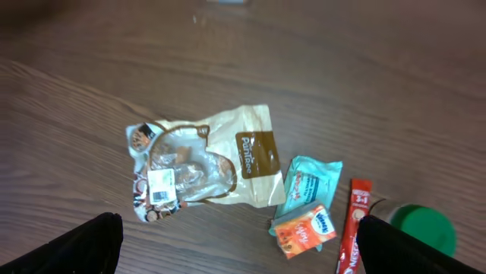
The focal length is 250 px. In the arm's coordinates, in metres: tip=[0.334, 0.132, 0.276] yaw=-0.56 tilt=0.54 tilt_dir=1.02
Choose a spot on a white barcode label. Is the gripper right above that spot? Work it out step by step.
White barcode label: at (161, 177)
Spot straight below the gripper: (243, 180)
Offset right in the image ≈ -0.120 m
Offset up in the image ≈ 0.003 m
Image right, in the arm's axes = (cos(yaw), sin(yaw)) = (cos(-0.56), sin(-0.56)) = (0.847, -0.531)
Image up, in the arm's axes = (-sin(yaw), cos(yaw)) = (0.531, 0.847)
Move = offset right × image right + offset up × image up = -0.120 × (0.847, -0.531) + 0.003 × (0.531, 0.847) = (-0.100, 0.066) m
Target = tip + move = (0.334, 0.132) + (-0.100, 0.066) = (0.234, 0.198) m
Length of the move = √((-0.100)² + 0.066²) = 0.120 m
Lined up (within 0.02 m)? 0.120 ≥ 0.02, so no
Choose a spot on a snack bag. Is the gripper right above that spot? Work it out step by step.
Snack bag: at (304, 227)
Spot straight below the gripper: (243, 180)
Offset right in the image ≈ 0.082 m
Offset up in the image ≈ -0.061 m
Image right, in the arm's axes = (cos(yaw), sin(yaw)) = (cos(-0.56), sin(-0.56)) = (0.847, -0.531)
Image up, in the arm's axes = (-sin(yaw), cos(yaw)) = (0.531, 0.847)
Move = offset right × image right + offset up × image up = 0.082 × (0.847, -0.531) + (-0.061) × (0.531, 0.847) = (0.037, -0.095) m
Target = tip + move = (0.334, 0.132) + (0.037, -0.095) = (0.371, 0.037) m
Length of the move = √(0.037² + (-0.095)²) = 0.102 m
Lined up (within 0.02 m)? 0.102 ≥ 0.02, so no
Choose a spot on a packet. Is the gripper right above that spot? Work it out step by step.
Packet: at (206, 160)
Spot straight below the gripper: (243, 180)
Offset right in the image ≈ -0.055 m
Offset up in the image ≈ 0.029 m
Image right, in the arm's axes = (cos(yaw), sin(yaw)) = (cos(-0.56), sin(-0.56)) = (0.847, -0.531)
Image up, in the arm's axes = (-sin(yaw), cos(yaw)) = (0.531, 0.847)
Move = offset right × image right + offset up × image up = -0.055 × (0.847, -0.531) + 0.029 × (0.531, 0.847) = (-0.031, 0.054) m
Target = tip + move = (0.334, 0.132) + (-0.031, 0.054) = (0.303, 0.186) m
Length of the move = √((-0.031)² + 0.054²) = 0.062 m
Lined up (within 0.02 m)? 0.062 ≥ 0.02, so no
